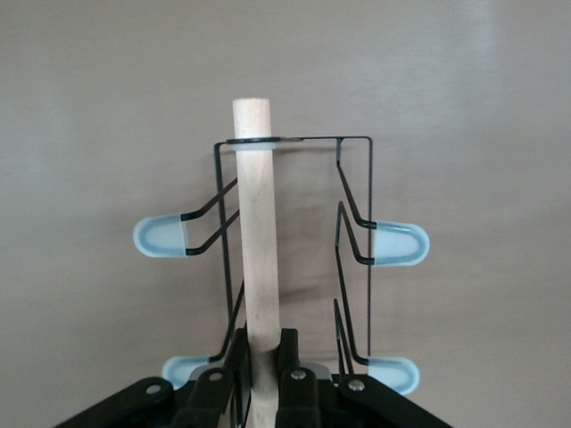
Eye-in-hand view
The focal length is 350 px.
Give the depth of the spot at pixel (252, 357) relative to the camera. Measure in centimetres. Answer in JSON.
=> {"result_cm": 14.3}
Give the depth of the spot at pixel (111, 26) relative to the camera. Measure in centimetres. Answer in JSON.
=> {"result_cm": 32.9}
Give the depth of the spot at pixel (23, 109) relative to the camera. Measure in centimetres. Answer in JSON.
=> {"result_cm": 34.7}
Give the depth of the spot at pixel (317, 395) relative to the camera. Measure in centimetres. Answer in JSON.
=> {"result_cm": 10.7}
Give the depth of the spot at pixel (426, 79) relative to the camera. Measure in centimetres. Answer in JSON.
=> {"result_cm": 32.8}
